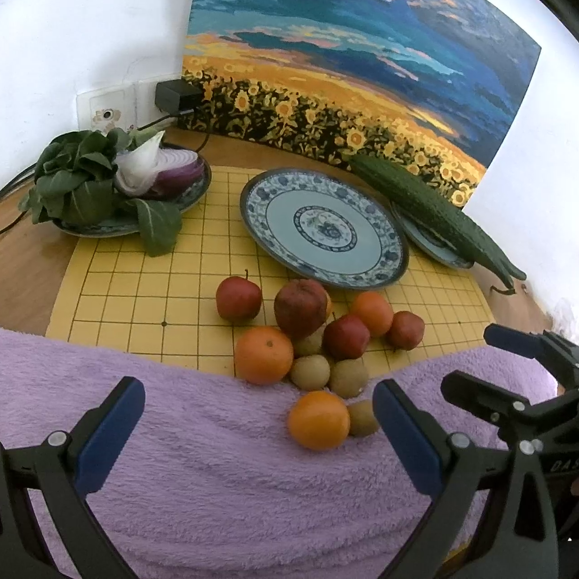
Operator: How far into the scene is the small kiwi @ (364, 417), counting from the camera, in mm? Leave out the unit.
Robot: 143
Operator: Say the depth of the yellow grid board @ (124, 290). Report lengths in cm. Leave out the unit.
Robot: 18.9
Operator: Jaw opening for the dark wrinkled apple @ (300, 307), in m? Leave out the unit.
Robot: 0.033
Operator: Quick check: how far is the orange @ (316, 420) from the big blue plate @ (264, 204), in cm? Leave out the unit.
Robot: 20.4
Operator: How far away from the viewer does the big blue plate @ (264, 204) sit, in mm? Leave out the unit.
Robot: 259
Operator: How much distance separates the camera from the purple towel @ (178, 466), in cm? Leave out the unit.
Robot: 12.4
